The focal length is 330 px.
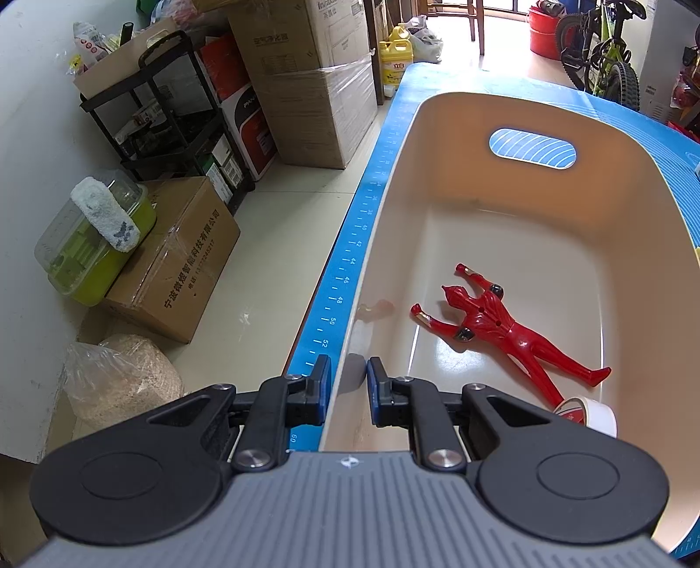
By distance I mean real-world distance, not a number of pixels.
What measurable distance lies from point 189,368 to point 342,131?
2.675 ft

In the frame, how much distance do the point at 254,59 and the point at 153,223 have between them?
52.5 centimetres

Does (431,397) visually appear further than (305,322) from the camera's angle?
No

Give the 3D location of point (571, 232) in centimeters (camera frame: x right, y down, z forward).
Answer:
(21.4, -5.4, 26.4)

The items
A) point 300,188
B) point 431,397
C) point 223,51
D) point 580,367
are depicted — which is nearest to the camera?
point 431,397

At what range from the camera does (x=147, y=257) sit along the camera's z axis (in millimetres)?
657

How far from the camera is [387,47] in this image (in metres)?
1.109

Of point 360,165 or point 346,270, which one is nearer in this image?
point 346,270

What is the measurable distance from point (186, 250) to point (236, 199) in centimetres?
32.7

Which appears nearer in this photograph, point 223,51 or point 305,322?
point 305,322

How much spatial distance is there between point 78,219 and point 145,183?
28.9 centimetres

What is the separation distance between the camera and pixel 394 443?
199 mm

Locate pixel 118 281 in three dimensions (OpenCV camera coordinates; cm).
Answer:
(-55.6, -1.4, 63.8)

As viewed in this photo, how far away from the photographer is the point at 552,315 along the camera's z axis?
0.232 metres

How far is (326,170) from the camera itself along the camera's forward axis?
3.423 ft

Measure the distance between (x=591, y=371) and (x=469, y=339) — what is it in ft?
0.352

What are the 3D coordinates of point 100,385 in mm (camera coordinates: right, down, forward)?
(-560, 219, 547)

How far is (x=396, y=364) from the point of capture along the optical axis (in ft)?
0.739

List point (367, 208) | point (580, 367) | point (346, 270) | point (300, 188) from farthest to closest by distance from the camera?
point (300, 188)
point (367, 208)
point (346, 270)
point (580, 367)

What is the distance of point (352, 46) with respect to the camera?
0.805 m

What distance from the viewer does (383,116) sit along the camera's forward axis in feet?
3.840

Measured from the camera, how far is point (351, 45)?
31.33 inches

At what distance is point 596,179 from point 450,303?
18.1cm
